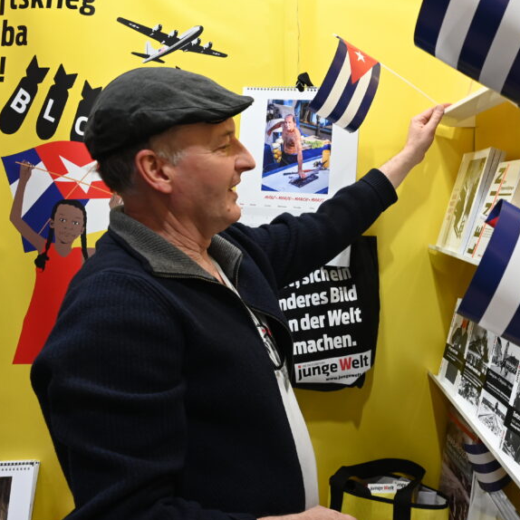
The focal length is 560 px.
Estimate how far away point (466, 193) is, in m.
1.979
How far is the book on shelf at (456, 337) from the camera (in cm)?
210.9
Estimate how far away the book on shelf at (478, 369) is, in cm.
190.4
